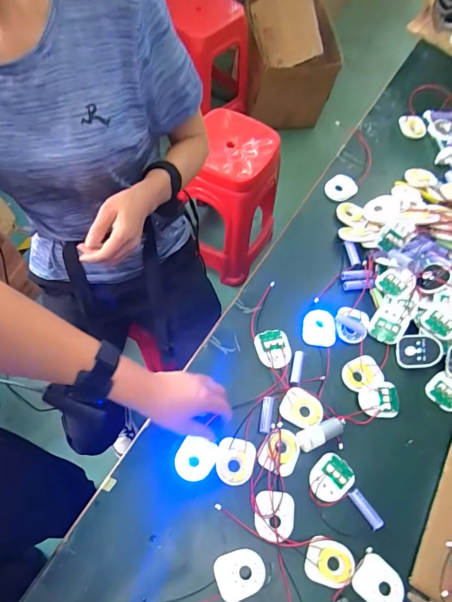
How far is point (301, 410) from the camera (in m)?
0.487
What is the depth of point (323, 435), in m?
0.462
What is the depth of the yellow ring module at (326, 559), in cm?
42.8
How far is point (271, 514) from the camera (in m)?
0.438
